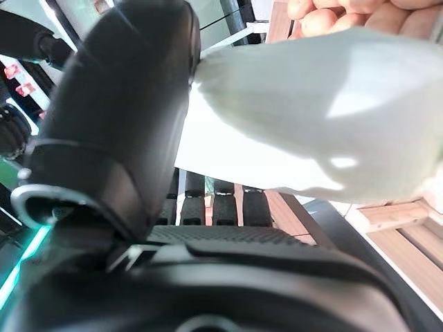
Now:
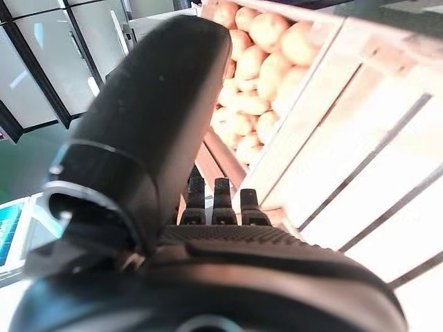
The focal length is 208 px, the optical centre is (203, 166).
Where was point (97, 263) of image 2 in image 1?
on the gripper
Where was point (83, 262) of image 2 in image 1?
on the gripper
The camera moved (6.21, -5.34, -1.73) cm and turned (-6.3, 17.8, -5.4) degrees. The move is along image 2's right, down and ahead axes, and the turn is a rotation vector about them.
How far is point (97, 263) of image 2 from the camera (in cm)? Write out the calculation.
In image 1: it moves with the camera, so can't triangulate
Depth ≈ 4.9 cm
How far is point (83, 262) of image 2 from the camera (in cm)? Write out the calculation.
In image 1: it moves with the camera, so can't triangulate
Depth ≈ 4.9 cm
